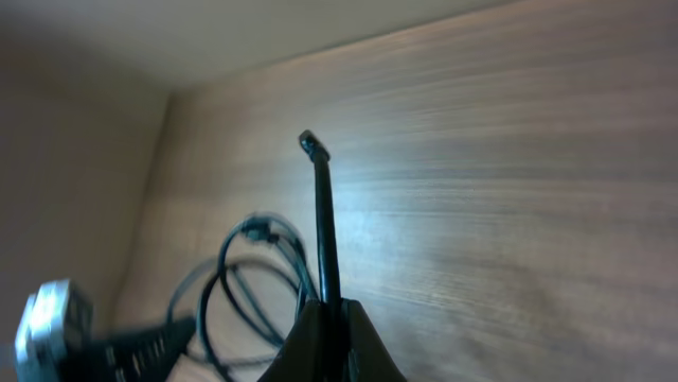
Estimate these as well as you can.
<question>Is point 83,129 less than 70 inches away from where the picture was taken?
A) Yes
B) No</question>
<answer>A)</answer>
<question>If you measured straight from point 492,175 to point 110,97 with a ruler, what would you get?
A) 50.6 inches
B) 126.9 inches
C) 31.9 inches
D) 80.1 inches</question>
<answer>C)</answer>
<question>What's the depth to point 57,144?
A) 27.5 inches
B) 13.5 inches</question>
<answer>A)</answer>
